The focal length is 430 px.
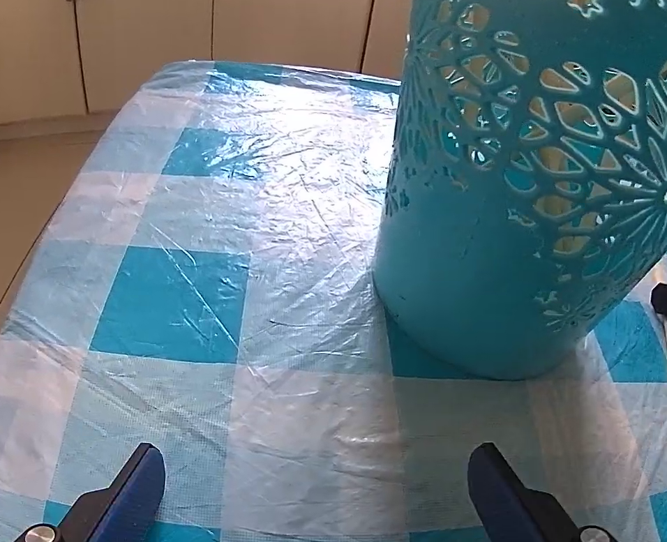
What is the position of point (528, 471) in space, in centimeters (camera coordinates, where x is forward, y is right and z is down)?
(12.8, 7.0, 6.8)

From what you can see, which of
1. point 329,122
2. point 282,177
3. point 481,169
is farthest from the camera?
point 329,122

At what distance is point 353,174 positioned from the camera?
23.9 cm

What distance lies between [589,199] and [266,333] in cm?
11.5

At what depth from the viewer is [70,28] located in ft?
2.715

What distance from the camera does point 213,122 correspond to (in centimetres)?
26.0

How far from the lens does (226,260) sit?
0.579 ft

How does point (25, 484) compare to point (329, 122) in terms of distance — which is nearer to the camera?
point (25, 484)

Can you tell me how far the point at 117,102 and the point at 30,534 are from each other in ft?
3.983

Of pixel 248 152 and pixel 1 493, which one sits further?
pixel 248 152

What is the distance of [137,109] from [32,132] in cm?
113.0

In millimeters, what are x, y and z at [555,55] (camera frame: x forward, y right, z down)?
(74, 47, -48)

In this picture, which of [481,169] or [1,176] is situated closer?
[481,169]

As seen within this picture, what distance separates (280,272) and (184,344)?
0.051m

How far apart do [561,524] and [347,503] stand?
6.5 centimetres

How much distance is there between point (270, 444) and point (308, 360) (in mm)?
35

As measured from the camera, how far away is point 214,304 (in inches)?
6.25

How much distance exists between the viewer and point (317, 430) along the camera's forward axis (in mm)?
129

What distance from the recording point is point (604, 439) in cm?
14.0

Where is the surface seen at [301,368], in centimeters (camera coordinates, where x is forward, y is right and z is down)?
(14.5, -1.1, 3.4)

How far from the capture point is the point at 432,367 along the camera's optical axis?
155mm

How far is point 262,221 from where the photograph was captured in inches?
7.77

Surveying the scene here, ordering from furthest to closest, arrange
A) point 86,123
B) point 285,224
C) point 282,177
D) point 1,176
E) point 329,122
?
point 86,123, point 1,176, point 329,122, point 282,177, point 285,224
